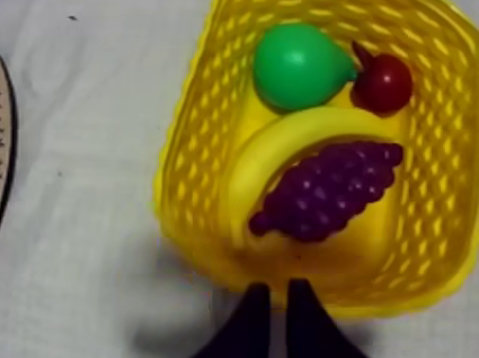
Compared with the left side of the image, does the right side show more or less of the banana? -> more
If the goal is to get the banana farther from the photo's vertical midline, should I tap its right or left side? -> left
